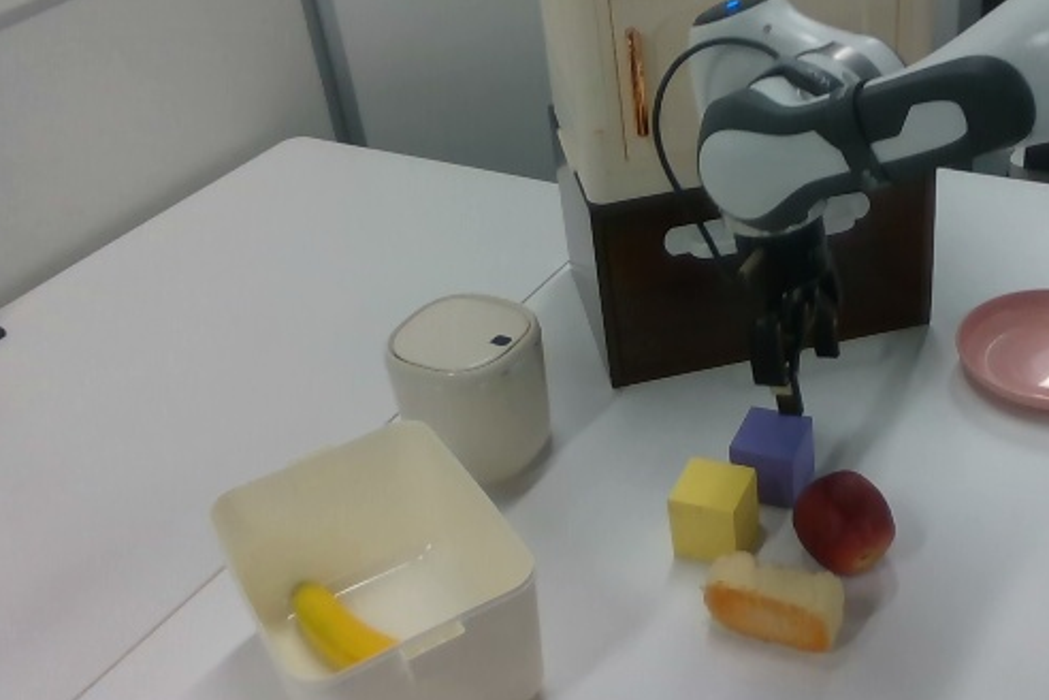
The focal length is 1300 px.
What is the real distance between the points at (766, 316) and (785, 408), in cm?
8.9
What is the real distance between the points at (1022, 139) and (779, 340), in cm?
33.0
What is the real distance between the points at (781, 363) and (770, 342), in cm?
2.2
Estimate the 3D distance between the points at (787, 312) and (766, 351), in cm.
3.9
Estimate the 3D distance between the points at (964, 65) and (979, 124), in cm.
3.6
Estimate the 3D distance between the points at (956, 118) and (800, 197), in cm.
13.3
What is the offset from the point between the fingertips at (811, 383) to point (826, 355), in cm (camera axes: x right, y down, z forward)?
1.7, -2.3, 3.3
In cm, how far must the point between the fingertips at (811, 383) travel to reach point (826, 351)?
4.4
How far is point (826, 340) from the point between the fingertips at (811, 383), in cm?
4.7
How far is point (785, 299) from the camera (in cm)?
106.6
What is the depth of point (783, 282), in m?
1.055
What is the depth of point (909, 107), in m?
0.786
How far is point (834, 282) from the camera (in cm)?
115.2
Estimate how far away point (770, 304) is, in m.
1.069
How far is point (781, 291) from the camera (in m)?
1.060
